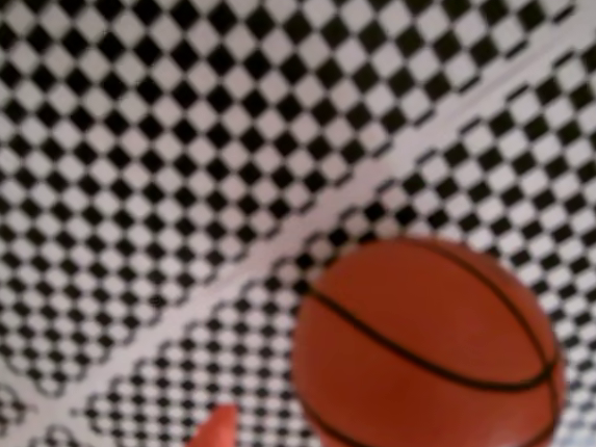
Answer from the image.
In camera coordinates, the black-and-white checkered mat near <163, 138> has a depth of 9.7 cm.
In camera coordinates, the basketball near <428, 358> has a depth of 6.1 cm.
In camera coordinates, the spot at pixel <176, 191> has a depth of 10.6 cm.
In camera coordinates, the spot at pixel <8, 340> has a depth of 12.0 cm.
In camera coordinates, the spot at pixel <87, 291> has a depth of 11.4 cm.
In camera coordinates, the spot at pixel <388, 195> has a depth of 10.4 cm.
